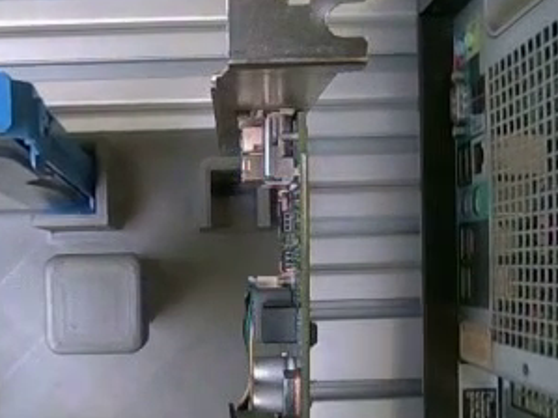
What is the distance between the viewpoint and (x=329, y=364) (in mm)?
356

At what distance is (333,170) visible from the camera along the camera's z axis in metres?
0.364

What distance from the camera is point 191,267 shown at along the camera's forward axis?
349mm

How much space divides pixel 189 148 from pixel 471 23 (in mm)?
135

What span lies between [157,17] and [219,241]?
0.369 ft

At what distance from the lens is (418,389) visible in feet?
1.177

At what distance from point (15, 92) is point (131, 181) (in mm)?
157

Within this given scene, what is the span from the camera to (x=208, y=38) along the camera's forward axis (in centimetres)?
36.4

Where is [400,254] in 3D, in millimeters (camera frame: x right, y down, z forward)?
(58, 23, 363)

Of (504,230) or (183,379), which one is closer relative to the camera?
(504,230)

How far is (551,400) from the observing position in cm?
25.0

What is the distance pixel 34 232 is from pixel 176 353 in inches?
3.48

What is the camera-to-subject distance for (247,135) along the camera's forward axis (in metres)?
0.182

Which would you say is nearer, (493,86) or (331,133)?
(493,86)

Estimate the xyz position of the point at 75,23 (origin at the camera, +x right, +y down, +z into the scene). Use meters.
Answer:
(-0.099, -0.089, 0.359)

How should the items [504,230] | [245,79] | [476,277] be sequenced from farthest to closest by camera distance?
[476,277] > [504,230] > [245,79]

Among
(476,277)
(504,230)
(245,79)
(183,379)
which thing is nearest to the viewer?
(245,79)

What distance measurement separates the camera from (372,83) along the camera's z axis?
36.9 cm

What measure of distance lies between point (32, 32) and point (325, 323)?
200 mm

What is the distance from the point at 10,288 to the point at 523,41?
24.2 centimetres

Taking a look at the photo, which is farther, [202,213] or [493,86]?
[202,213]

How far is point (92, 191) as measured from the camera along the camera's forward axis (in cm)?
31.0

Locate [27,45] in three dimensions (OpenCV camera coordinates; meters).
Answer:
(-0.122, -0.079, 0.356)
